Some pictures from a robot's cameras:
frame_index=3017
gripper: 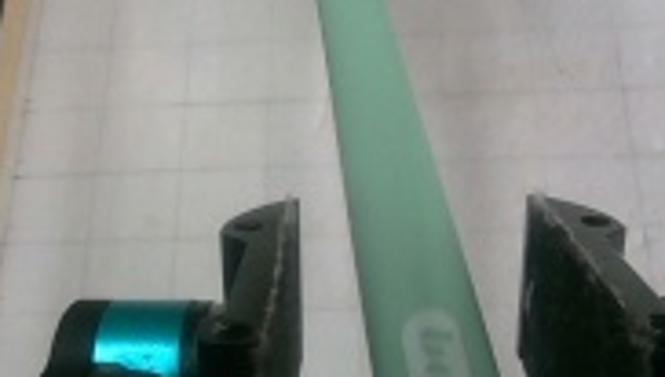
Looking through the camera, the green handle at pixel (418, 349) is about nine centimetres away.
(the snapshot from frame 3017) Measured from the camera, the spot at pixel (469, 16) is twenty-three centimetres away.
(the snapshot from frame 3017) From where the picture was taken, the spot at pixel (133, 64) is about twenty-three centimetres away.
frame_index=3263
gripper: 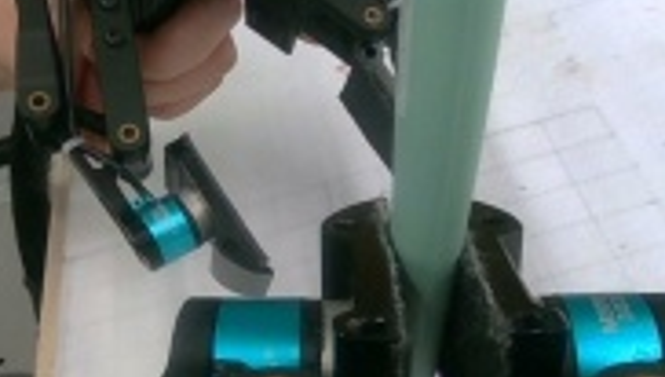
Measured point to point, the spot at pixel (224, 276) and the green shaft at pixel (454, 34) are thirteen centimetres apart.
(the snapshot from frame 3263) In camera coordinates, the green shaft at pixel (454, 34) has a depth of eight centimetres.
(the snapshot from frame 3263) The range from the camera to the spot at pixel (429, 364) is ten centimetres.
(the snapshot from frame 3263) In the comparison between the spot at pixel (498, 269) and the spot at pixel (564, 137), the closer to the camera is the spot at pixel (498, 269).
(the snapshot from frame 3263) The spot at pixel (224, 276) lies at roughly nineteen centimetres from the camera.
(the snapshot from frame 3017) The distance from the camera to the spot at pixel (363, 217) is ten centimetres.
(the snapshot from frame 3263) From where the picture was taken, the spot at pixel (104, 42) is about twenty centimetres away.
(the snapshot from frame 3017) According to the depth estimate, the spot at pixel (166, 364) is eight centimetres from the camera.
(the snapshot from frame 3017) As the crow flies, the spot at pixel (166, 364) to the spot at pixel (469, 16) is seventeen centimetres.
